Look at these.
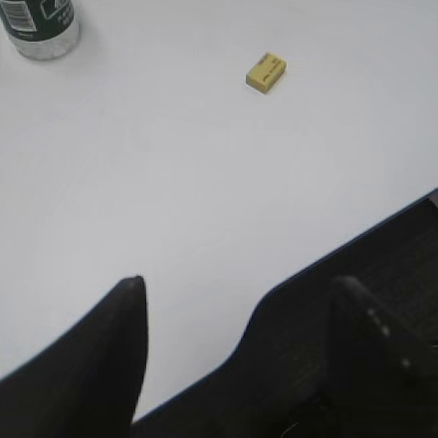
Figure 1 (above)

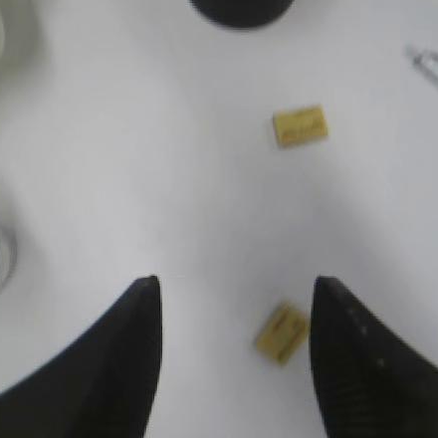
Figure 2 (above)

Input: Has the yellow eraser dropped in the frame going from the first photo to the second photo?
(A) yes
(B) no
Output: A
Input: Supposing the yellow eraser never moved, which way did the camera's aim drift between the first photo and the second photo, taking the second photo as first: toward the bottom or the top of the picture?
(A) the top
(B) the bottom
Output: B
